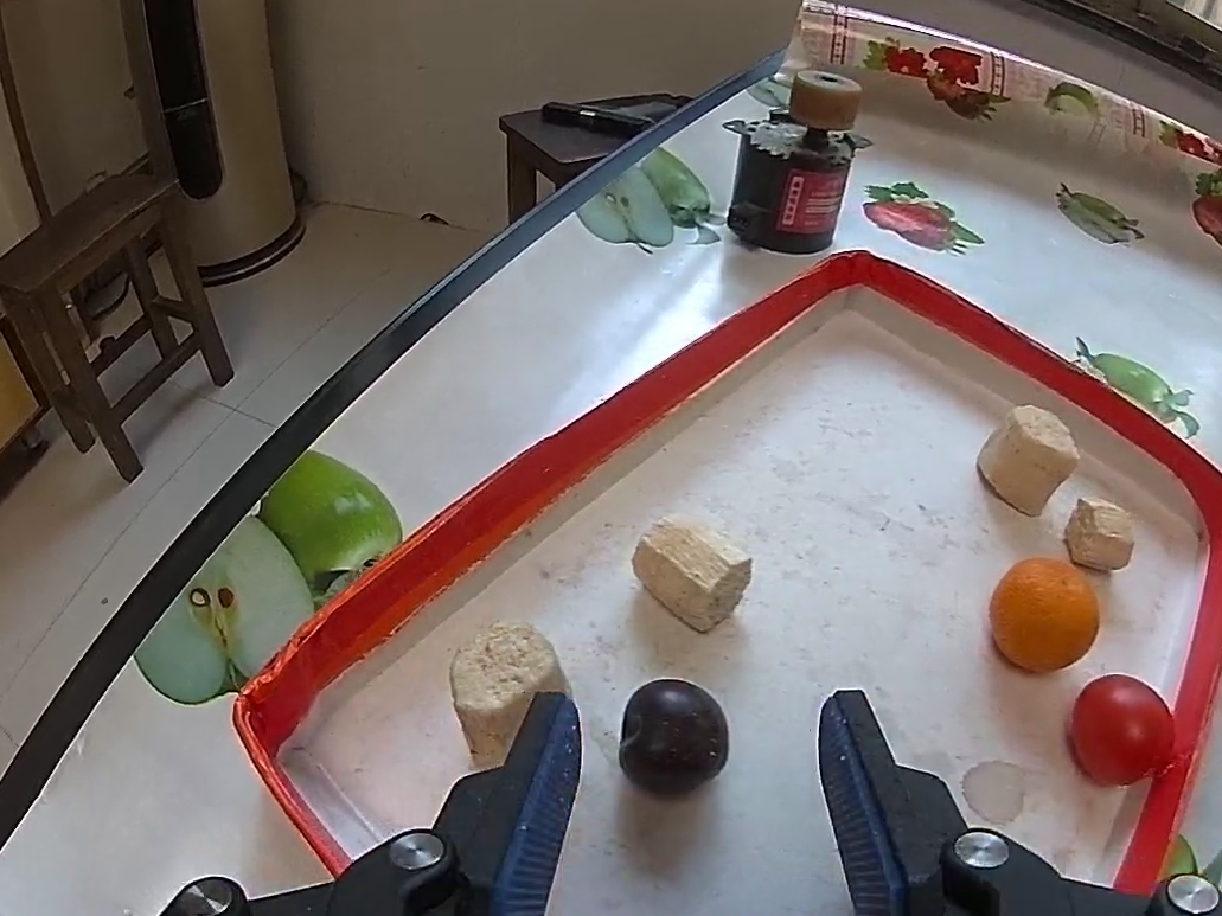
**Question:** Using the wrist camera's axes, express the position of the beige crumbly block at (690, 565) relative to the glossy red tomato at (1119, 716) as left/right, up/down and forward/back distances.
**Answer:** left by 121 mm, up by 43 mm and forward by 18 mm

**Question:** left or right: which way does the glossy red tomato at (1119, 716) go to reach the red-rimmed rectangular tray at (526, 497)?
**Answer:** left

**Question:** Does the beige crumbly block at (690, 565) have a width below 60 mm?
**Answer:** yes

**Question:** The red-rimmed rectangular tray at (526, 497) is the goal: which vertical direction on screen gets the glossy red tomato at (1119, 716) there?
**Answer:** up

